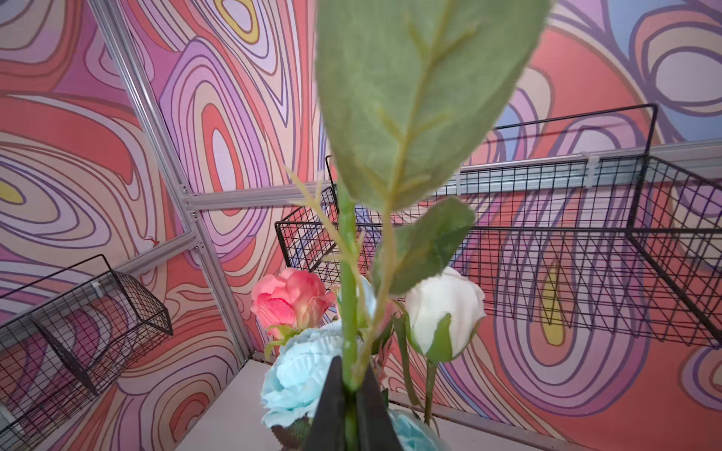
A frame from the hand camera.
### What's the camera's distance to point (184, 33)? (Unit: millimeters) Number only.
480

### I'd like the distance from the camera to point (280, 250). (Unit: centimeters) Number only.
59.3

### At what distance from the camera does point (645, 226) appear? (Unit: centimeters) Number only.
30.4

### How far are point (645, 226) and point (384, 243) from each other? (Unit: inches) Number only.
16.6

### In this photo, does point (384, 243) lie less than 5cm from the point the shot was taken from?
no

